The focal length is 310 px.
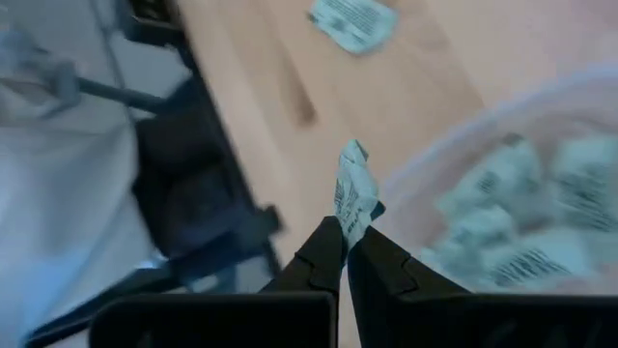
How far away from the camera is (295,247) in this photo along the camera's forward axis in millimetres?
252

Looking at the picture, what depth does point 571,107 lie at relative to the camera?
0.462 ft

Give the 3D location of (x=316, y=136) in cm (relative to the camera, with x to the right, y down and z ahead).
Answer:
(0.5, -2.8, 22.5)

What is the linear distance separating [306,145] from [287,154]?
2.0 cm

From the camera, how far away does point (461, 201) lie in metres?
0.172

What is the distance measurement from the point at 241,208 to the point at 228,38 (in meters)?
0.146

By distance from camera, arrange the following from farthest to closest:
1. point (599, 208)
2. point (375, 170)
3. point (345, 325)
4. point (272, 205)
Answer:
1. point (272, 205)
2. point (345, 325)
3. point (375, 170)
4. point (599, 208)

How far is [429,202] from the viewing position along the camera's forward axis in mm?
185

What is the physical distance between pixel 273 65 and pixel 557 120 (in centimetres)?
18.1

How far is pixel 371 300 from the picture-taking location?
2.87 inches

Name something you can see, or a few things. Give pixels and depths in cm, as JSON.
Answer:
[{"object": "bin", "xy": [541, 145], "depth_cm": 15.0}]

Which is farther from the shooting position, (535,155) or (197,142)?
(197,142)

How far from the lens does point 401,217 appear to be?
0.196 metres

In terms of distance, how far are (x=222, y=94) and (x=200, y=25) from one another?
0.220ft

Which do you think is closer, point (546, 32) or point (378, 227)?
point (546, 32)

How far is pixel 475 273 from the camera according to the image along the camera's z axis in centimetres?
16.1

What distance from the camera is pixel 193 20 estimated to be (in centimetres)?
28.6

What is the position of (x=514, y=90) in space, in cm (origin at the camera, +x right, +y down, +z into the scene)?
(10.0, -4.2, 15.2)
